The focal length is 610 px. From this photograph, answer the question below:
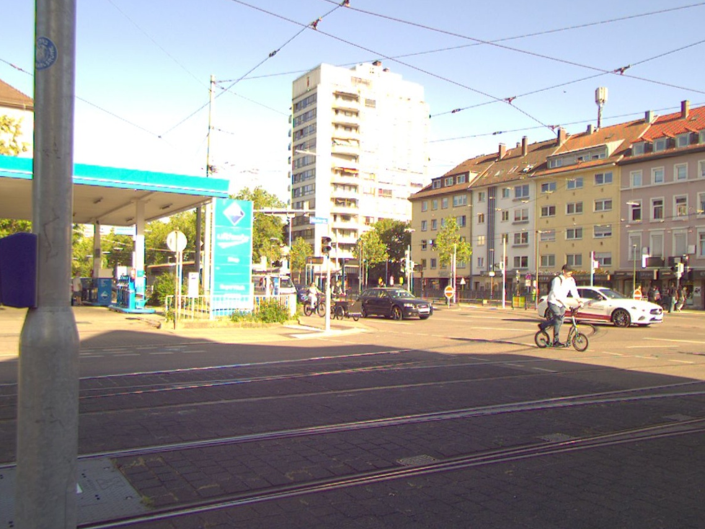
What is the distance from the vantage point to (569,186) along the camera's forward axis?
70177 millimetres

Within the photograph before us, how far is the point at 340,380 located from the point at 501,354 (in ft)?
14.9

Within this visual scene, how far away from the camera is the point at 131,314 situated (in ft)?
69.5

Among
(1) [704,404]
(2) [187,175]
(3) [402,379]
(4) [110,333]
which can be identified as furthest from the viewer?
(2) [187,175]

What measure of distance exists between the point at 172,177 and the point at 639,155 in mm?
54308

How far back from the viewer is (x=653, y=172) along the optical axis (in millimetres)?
62707

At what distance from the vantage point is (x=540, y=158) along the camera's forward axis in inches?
2976

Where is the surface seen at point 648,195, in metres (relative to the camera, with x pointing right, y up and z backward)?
(29.19, 6.60, -62.75)

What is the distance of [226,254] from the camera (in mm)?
19591

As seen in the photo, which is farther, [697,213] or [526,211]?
[526,211]

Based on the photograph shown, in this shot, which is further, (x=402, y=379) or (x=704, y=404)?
(x=402, y=379)

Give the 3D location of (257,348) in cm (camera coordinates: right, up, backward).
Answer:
(-193, -162, -1216)

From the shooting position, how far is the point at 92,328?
1573 centimetres

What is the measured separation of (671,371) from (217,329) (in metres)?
11.1

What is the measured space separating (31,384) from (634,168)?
6642cm

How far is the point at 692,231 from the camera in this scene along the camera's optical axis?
194ft

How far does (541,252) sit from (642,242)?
40.9ft

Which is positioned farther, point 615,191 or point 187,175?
point 615,191

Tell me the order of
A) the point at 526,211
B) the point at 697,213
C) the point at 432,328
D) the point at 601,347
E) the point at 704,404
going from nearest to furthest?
1. the point at 704,404
2. the point at 601,347
3. the point at 432,328
4. the point at 697,213
5. the point at 526,211

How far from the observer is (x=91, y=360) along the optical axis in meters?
10.1

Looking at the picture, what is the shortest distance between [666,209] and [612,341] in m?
52.6

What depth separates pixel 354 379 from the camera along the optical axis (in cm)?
838

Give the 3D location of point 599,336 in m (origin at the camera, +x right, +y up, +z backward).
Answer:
(6.28, -1.79, -16.01)
